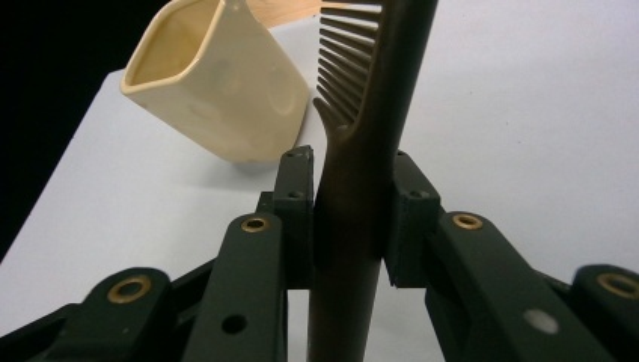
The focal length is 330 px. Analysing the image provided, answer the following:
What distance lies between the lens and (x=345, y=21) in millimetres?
81

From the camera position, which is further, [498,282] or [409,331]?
[409,331]

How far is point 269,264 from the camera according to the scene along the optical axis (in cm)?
6.2

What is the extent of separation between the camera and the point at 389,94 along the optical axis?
72mm

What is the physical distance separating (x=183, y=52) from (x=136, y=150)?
0.616ft

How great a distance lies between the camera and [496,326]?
48mm

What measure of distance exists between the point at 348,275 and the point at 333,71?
5.6cm

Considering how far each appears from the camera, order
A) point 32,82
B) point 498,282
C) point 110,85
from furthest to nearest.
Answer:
point 32,82
point 110,85
point 498,282

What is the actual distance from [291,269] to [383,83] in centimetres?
4.9

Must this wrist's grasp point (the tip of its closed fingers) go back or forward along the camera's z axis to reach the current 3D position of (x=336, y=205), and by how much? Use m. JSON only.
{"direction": "back", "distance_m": 0.029}

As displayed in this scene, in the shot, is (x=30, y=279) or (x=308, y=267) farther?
(x=30, y=279)

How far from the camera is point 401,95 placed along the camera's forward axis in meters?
0.072

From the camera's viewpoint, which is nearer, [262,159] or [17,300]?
[262,159]

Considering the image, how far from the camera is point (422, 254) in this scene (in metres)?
0.080

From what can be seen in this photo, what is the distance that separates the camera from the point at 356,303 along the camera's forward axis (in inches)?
3.61

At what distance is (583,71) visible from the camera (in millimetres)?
188

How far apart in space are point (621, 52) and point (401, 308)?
0.189m

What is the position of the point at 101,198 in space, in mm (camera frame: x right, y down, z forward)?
(-256, 21, 384)

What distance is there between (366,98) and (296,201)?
0.029 metres

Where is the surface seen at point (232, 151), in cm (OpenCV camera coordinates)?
(-6.8, -2.3, 26.1)

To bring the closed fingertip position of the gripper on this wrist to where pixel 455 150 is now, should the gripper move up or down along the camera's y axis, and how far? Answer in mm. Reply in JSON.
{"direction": "up", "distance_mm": 26}

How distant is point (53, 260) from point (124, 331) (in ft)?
1.437

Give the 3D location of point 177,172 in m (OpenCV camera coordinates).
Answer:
(-0.145, -0.008, 0.333)

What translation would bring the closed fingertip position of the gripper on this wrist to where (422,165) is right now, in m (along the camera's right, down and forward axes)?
(0.058, -0.017, 0.099)

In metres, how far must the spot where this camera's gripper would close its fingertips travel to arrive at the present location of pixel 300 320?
0.126

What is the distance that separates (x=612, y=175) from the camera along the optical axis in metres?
0.161

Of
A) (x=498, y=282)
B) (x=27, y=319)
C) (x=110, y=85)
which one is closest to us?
(x=498, y=282)
